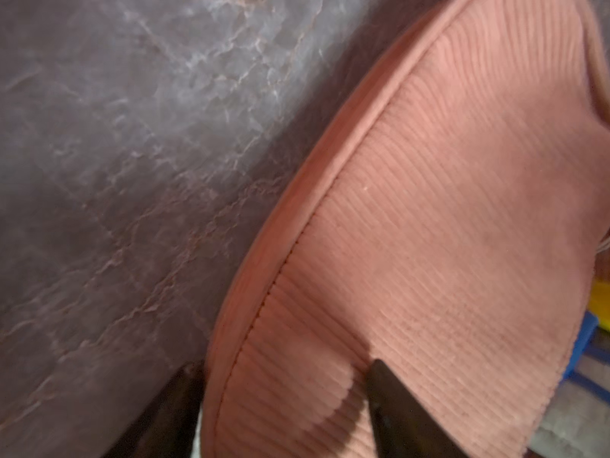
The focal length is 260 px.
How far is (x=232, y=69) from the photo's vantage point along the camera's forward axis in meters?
0.096

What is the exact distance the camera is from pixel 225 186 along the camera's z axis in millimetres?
97

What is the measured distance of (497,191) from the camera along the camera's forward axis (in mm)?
111

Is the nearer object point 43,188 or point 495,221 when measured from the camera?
point 43,188

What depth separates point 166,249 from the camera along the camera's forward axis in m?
0.089

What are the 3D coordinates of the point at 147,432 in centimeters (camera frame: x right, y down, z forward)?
(-3.9, 4.7, 6.1)

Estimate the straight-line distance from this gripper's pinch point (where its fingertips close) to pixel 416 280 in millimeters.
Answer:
61

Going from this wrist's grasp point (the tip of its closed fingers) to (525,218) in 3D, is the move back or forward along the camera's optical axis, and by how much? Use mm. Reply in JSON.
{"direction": "forward", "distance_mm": 21}

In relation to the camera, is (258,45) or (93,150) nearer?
(93,150)

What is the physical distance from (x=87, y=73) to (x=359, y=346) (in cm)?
12.9

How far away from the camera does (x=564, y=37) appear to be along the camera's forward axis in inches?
4.63

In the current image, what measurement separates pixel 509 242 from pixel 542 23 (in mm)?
84

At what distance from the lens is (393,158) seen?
0.318 feet

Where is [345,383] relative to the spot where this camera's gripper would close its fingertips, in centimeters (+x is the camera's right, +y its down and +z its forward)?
(2.3, 0.3, 0.1)

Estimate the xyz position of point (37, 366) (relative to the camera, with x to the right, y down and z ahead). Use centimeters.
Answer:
(-8.6, 4.1, 7.5)

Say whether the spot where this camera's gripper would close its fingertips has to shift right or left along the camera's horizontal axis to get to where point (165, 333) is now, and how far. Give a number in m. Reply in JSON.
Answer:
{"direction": "left", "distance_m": 0.043}

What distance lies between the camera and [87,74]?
77 millimetres

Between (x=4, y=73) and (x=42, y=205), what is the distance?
0.038m

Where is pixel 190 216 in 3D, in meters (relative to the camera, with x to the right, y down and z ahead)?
(-0.043, -0.004, 0.092)

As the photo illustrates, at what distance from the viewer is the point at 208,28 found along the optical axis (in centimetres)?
9.2

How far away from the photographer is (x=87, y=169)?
0.257ft

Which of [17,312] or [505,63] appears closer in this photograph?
[17,312]

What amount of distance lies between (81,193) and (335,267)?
0.089 meters

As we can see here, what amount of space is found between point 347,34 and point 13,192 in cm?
13.4
